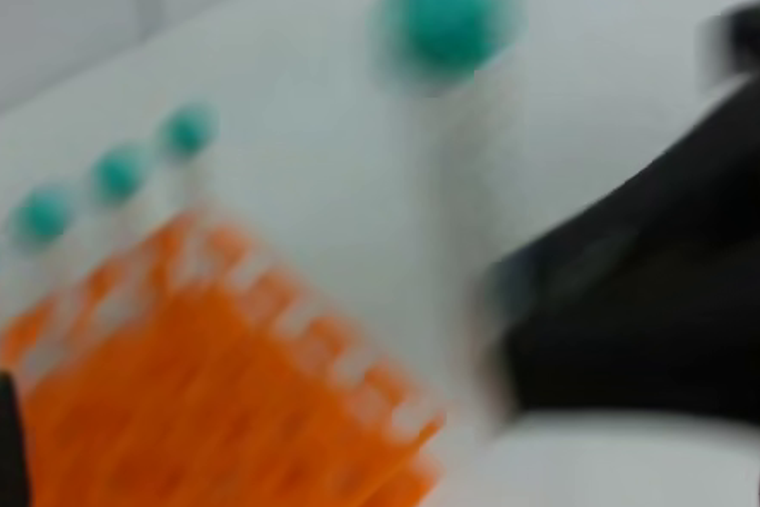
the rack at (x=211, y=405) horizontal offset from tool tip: Left 72 mm.
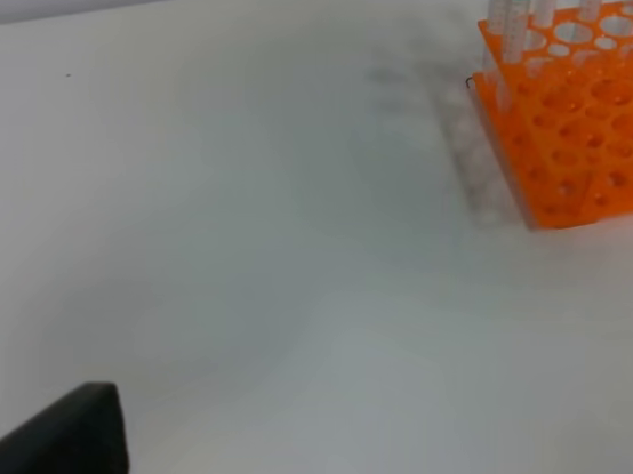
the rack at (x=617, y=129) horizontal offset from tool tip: Right 158 mm.
